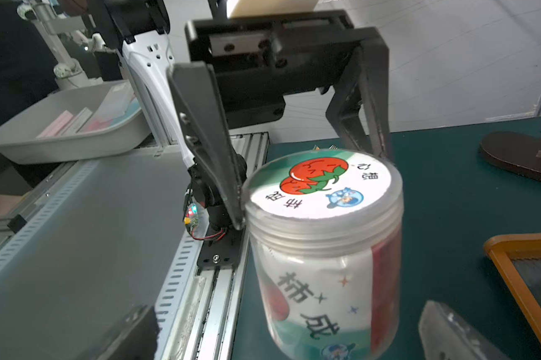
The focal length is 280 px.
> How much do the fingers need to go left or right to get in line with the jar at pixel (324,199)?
0.6 inches right.
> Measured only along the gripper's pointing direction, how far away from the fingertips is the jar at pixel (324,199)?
1.7 inches.
